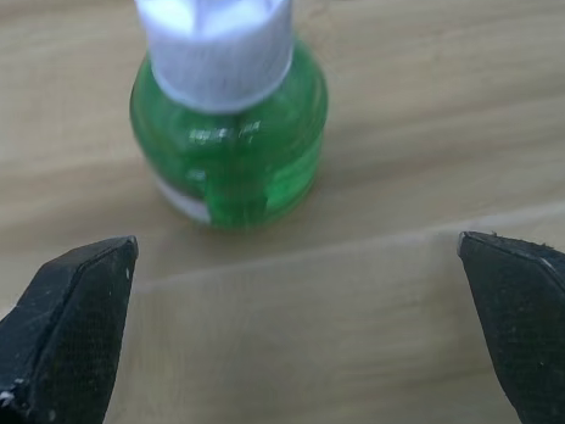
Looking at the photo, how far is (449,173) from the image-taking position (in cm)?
12.5

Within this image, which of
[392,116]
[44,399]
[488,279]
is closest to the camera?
[44,399]

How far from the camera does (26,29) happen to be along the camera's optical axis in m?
0.144

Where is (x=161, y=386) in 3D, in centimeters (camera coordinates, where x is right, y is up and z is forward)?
(-2.6, -3.8, 10.3)

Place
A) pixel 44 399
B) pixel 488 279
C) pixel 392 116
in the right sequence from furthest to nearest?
1. pixel 392 116
2. pixel 488 279
3. pixel 44 399

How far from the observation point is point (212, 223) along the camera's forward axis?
0.364 feet

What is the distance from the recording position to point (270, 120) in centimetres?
8.5

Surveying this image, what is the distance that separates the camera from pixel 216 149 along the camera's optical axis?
0.286 feet

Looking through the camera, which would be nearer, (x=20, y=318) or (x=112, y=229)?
(x=20, y=318)

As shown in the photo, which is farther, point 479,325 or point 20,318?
point 479,325

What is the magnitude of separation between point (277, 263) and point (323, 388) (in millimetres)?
30

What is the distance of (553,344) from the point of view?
0.238 ft

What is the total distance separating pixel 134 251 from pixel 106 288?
0.013 metres

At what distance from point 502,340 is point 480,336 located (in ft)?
0.066

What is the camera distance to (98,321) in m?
0.077

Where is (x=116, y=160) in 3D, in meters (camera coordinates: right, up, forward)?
(-0.044, 0.014, 0.124)

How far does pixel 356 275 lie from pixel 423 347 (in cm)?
2.1

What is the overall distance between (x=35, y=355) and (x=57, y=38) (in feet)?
0.379

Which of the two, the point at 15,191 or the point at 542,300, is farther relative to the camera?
the point at 15,191

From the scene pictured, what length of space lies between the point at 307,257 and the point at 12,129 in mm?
88

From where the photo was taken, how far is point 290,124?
8.9 cm

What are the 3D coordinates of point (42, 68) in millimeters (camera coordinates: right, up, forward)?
(-71, 42, 138)

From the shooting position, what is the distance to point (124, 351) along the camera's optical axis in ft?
0.347
